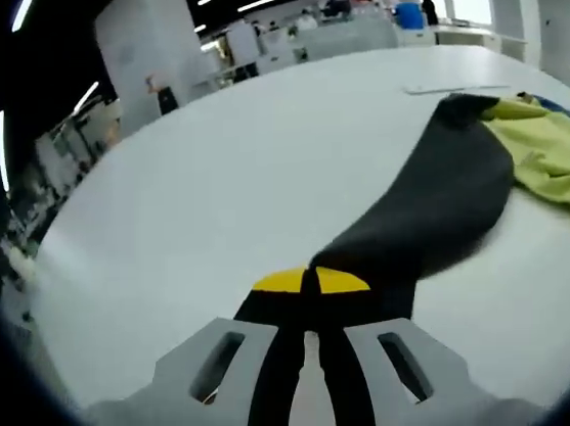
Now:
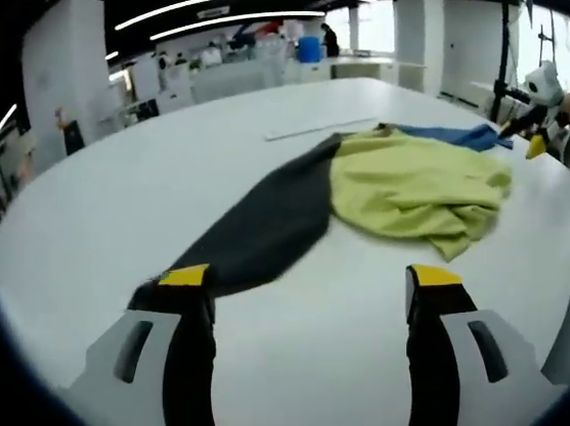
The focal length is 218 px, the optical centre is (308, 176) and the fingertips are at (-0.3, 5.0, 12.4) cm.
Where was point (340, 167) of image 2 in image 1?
[501, 128]
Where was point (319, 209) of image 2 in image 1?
[501, 166]
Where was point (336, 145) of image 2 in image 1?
[491, 104]
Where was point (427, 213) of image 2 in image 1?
out of view
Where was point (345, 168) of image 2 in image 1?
[506, 130]
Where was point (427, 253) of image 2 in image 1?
[567, 223]
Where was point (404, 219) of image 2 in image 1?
[554, 183]
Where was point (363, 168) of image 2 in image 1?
[522, 131]
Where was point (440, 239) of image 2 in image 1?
out of view
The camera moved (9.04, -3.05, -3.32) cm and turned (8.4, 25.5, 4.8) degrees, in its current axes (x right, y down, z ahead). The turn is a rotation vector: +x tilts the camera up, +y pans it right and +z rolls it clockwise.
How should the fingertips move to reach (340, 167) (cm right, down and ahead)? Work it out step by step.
Same point in image 1: (501, 128)
Lens distortion: too large to triangulate
Estimated depth ≈ 33.0 cm
Right of the camera = (x - centre x) · depth / focal length = (340 - 308) · 33.0 / 218 = 4.8 cm
Down from the camera = (y - centre y) · depth / focal length = (167 - 176) · 33.0 / 218 = -1.4 cm
Offset = (right, down, depth) - fingertips = (4.8, -1.4, 33.0) - (-0.3, 5.0, 12.4) = (5.1, -6.4, 20.6) cm
Between the fingers? no
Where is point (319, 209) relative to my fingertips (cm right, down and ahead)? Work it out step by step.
Same point in image 1: (501, 166)
Lens distortion: too large to triangulate
Estimated depth ≈ 25.0 cm
Right of the camera = (x - centre x) · depth / focal length = (319 - 308) · 25.0 / 218 = 1.3 cm
Down from the camera = (y - centre y) · depth / focal length = (209 - 176) · 25.0 / 218 = 3.8 cm
Offset = (right, down, depth) - fingertips = (1.3, 3.8, 25.0) - (-0.3, 5.0, 12.4) = (1.6, -1.2, 12.6) cm
Between the fingers? no
